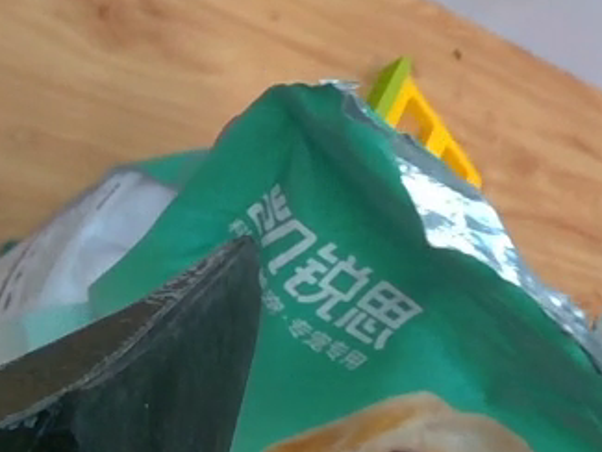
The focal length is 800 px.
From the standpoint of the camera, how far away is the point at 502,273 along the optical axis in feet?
0.649

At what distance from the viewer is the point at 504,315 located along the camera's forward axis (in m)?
0.211

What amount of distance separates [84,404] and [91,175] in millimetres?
470

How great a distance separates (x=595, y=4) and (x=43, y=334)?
0.648 m

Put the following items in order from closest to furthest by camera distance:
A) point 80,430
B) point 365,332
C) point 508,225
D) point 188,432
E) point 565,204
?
point 80,430, point 188,432, point 365,332, point 508,225, point 565,204

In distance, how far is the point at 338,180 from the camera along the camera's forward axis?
8.11 inches

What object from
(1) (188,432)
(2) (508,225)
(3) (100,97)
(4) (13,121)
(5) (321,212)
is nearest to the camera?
(1) (188,432)

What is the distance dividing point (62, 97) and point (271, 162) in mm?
362

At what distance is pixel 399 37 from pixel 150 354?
0.673 meters

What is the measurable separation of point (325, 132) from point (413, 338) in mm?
72

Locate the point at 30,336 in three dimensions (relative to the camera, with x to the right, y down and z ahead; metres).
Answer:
(-0.097, 0.040, 0.319)

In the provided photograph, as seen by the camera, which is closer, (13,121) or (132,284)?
(132,284)

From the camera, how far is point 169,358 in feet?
0.340

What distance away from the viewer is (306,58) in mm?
665

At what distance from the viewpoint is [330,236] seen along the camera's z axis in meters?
0.213

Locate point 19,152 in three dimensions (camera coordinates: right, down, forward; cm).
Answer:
(-16.6, -4.5, 51.5)

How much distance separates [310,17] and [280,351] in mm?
492

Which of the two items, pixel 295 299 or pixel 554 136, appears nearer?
pixel 295 299

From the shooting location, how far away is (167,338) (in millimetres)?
103

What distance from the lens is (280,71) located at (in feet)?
2.114

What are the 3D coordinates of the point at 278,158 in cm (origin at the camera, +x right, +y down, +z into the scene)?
(-0.5, -1.8, 21.1)

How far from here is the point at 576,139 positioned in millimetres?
855

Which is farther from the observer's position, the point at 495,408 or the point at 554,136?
the point at 554,136
